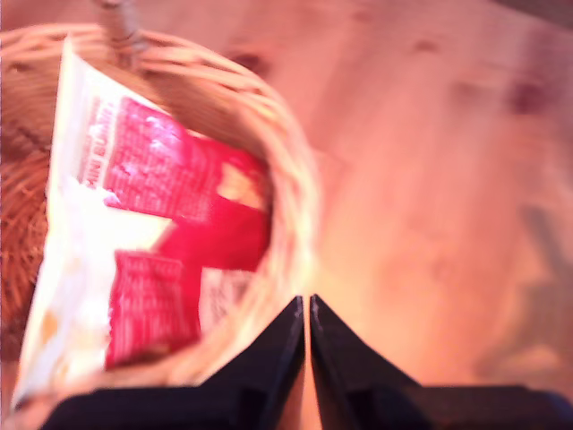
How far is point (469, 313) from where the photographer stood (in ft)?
0.93

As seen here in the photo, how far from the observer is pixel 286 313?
11.6cm

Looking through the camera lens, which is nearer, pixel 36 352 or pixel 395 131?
pixel 36 352

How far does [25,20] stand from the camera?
343 mm

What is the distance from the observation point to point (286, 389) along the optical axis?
0.09 m

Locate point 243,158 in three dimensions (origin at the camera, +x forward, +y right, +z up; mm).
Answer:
(211, -25, 32)

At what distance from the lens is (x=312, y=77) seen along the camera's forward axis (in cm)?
33.6

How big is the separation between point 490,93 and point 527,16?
96mm

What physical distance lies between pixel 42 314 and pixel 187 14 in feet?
0.97

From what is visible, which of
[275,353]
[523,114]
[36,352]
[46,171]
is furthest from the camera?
[523,114]

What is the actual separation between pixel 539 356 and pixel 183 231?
250 millimetres

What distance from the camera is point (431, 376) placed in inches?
10.61

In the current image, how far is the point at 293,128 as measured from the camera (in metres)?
0.19

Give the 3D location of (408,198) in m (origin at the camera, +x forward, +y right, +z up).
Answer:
(0.306, 0.088, 0.016)

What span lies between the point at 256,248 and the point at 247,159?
0.152ft

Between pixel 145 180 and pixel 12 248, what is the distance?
15.7cm

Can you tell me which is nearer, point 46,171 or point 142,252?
point 142,252

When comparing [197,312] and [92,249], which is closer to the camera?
[92,249]

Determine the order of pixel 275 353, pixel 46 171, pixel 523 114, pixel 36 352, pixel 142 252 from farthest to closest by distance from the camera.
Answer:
pixel 523 114 → pixel 46 171 → pixel 142 252 → pixel 36 352 → pixel 275 353

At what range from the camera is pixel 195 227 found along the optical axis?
0.20m

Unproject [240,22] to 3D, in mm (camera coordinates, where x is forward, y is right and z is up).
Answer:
(350, -45, 169)

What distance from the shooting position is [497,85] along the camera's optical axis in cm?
34.1

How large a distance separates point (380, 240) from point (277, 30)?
20.0 cm
